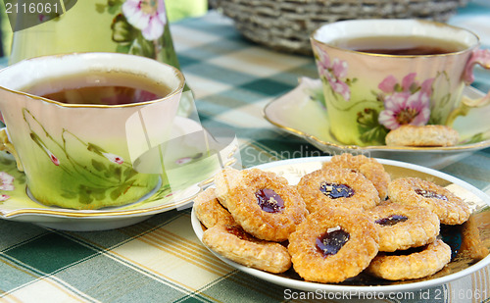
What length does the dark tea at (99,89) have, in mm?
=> Around 93 millimeters.
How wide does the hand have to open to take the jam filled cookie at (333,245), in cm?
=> Around 4.5 centimeters.
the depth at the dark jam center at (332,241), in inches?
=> Around 17.7 inches.
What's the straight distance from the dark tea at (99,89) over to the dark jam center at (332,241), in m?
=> Around 0.190 meters.
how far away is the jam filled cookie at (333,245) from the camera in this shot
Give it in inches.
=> Around 17.6 inches.
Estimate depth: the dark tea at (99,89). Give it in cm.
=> Around 55.4 centimeters.
